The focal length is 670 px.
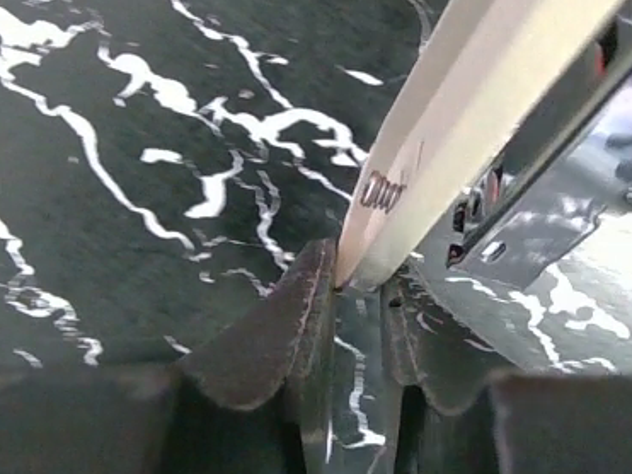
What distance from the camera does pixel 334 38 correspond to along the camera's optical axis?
20.6 centimetres

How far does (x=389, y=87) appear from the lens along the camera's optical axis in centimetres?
20.6

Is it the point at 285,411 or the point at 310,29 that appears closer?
the point at 285,411

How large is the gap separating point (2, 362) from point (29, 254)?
36mm

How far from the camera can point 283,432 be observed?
0.081 meters

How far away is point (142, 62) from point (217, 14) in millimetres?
28

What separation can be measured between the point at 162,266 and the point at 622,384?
195 mm

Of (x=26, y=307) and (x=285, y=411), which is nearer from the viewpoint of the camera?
(x=285, y=411)

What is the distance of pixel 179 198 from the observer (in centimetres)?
21.5

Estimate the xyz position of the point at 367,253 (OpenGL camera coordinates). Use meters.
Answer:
(0.010, -0.003, -0.129)

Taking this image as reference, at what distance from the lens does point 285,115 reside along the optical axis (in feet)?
0.688

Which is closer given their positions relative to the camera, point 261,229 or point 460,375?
point 460,375

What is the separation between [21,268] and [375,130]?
12.2 centimetres

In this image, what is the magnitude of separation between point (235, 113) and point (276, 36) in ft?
0.090

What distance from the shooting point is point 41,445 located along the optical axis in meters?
0.034

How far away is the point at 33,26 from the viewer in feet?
0.701

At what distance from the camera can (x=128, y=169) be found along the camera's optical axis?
0.707ft

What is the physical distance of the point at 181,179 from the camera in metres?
0.214

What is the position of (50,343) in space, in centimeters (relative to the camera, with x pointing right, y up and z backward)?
(-8.5, -3.4, -22.3)

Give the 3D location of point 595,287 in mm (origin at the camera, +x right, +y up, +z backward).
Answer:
(89, -16, -207)
